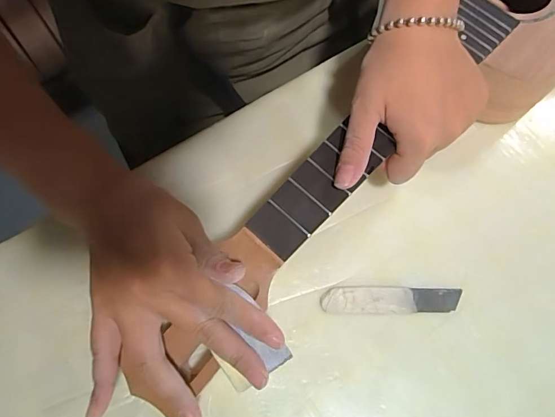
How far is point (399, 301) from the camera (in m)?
0.296
